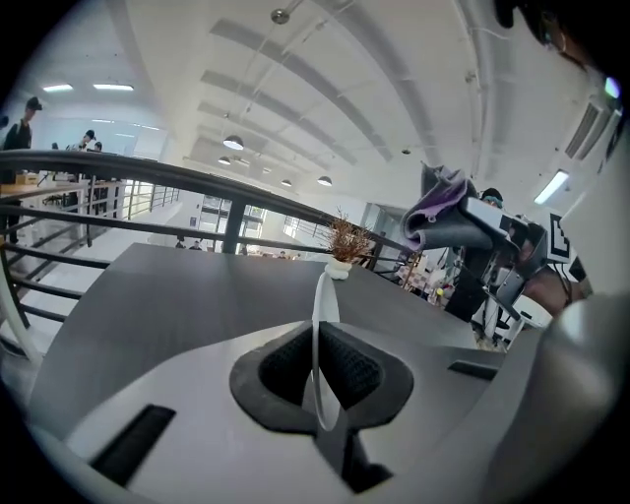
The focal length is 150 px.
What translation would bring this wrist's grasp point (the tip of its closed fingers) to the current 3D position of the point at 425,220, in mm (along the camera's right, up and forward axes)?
(120, 86, 38)

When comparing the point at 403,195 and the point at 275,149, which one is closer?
the point at 403,195

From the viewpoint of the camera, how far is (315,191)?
6.99 meters

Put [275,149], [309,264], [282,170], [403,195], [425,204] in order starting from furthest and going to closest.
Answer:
[282,170] → [275,149] → [403,195] → [309,264] → [425,204]

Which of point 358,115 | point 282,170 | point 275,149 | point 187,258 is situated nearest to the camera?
point 187,258

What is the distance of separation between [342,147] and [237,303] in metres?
5.93

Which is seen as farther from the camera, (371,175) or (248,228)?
(248,228)

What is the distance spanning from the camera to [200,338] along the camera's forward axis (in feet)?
0.57

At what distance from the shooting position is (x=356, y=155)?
4.87m

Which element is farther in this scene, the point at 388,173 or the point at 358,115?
the point at 388,173

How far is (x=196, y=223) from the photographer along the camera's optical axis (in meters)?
6.16

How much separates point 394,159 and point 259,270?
5693mm

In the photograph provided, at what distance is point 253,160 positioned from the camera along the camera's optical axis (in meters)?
6.12

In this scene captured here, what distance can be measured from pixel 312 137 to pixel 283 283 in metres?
5.60

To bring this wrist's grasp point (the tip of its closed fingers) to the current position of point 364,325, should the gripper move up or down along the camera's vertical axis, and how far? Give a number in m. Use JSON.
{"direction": "down", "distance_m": 0.146}

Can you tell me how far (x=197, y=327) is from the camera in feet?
0.62

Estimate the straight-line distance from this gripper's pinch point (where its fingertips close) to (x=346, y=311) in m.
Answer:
0.33

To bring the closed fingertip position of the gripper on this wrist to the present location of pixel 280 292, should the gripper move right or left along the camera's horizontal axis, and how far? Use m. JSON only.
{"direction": "left", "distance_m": 0.103}

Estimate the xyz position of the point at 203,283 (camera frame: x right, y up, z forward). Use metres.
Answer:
(-0.260, -0.082, 0.296)

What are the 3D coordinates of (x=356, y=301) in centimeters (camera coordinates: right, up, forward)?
(14.2, -18.0, 48.2)

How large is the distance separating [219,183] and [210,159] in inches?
290.18

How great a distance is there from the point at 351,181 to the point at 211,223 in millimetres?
7211

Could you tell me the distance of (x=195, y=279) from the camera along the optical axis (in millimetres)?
298

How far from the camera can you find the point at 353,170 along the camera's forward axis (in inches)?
215.04

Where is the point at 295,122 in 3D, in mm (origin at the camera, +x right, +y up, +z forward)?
(-578, 3793, 3667)

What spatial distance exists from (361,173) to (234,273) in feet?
19.72

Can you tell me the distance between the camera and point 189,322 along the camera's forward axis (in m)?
0.19
